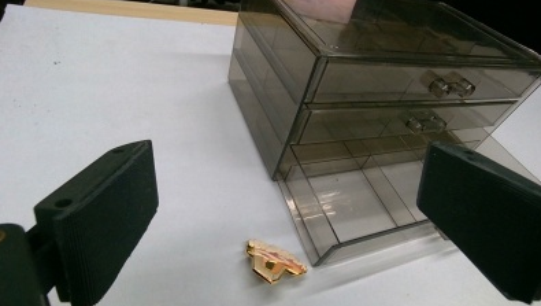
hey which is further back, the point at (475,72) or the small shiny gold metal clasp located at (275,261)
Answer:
The point at (475,72).
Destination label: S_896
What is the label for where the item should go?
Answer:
S_896
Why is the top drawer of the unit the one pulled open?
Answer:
It isn't; the bottom drawer is open.
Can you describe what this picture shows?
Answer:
Two dark gripper fingers reach over a white surface holding a smoky see-through drawer unit with its bottom drawer open and a small shiny gold object beside it.
